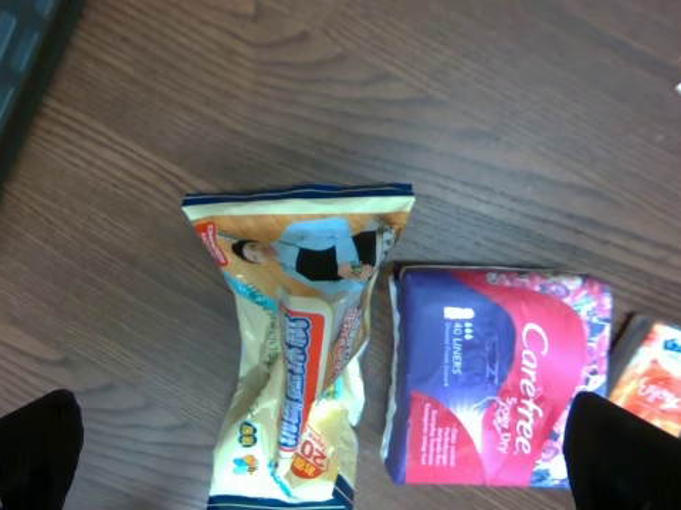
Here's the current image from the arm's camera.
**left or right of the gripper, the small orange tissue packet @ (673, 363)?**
Right, no doubt.

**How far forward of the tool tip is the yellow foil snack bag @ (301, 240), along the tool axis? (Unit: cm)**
Around 16.6 cm forward.

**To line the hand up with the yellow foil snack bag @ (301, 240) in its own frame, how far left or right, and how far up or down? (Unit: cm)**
To line the gripper up with the yellow foil snack bag @ (301, 240) in its own frame, it should move 0.8 cm left and 3.3 cm down.

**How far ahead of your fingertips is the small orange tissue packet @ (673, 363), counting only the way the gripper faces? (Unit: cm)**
The small orange tissue packet @ (673, 363) is 15.9 cm ahead.

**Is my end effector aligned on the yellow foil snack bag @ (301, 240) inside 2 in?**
yes

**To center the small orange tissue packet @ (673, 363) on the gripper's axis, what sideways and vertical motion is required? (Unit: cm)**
Aligning the claw with the small orange tissue packet @ (673, 363) in the gripper frame takes 22.6 cm right and 11.6 cm down.

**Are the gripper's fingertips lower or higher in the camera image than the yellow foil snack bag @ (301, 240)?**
The gripper's fingertips are lower in the camera image.

